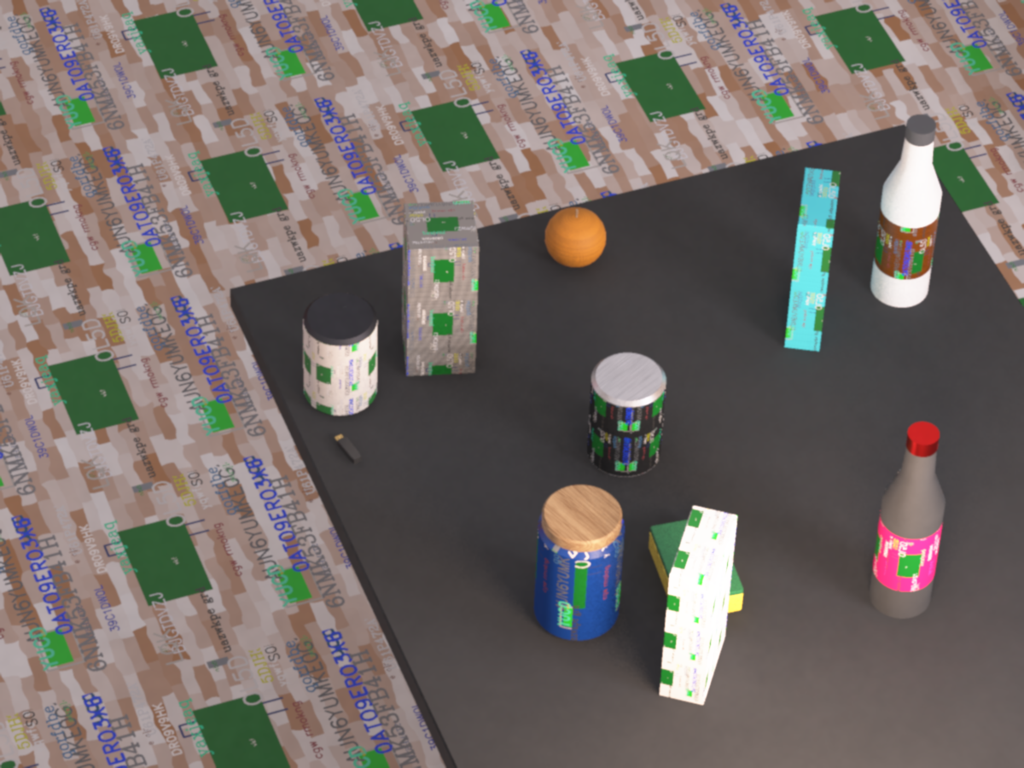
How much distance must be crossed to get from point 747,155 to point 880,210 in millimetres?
1128

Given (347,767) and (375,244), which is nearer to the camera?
(347,767)

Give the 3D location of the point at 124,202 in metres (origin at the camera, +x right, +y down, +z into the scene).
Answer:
(-0.496, -0.232, 5.271)

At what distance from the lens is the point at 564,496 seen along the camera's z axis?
3.908 meters

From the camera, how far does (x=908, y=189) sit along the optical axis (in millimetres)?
4191

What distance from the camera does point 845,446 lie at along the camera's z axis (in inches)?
163.76

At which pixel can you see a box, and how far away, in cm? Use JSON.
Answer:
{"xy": [811, 258], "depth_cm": 415.8}

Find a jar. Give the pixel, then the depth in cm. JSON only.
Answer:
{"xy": [578, 562], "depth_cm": 388.3}

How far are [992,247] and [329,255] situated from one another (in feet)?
2.772

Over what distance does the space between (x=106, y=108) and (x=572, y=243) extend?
1.274 meters

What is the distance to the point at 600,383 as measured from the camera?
4058mm

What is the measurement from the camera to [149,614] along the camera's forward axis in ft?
15.727

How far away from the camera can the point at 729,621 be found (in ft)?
13.104

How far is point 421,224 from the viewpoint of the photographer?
410.6 cm

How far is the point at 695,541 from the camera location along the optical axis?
3.830 metres

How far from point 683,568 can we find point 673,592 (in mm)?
27

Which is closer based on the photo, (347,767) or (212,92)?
(347,767)

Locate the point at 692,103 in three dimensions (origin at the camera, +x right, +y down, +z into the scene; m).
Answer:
(0.238, -0.369, 5.432)
